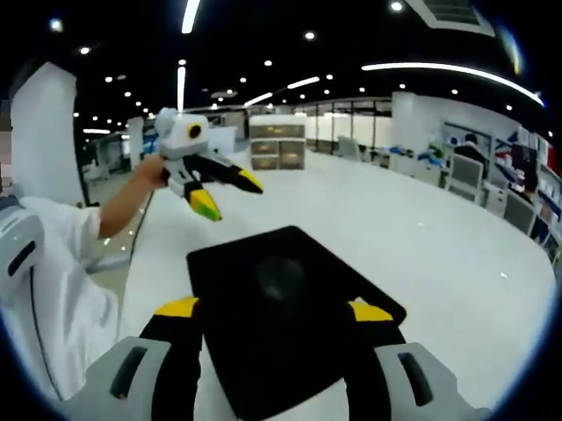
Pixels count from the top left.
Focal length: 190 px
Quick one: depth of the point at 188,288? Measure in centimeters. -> About 20.9 centimeters from the camera.
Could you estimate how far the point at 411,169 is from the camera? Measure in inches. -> 144.8 inches from the camera.
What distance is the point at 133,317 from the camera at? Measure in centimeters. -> Its depth is about 15.0 centimeters.
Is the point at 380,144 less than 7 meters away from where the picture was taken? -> Yes.
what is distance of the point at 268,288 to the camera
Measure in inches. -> That's 7.6 inches.
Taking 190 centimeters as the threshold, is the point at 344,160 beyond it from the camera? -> No.
